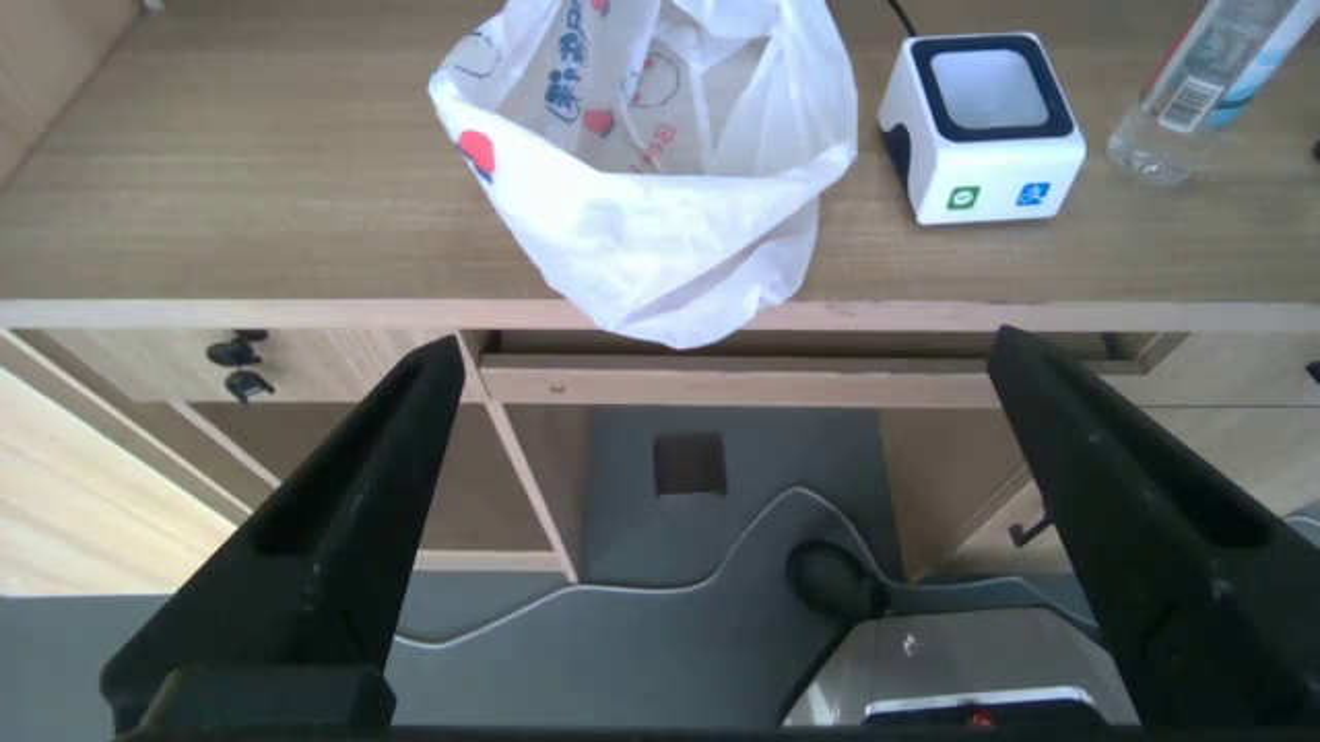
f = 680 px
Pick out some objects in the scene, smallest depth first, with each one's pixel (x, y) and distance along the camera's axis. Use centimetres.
1. clear plastic bottle: [1213, 73], 40.5 cm
2. white plastic bag: [663, 165], 47.5 cm

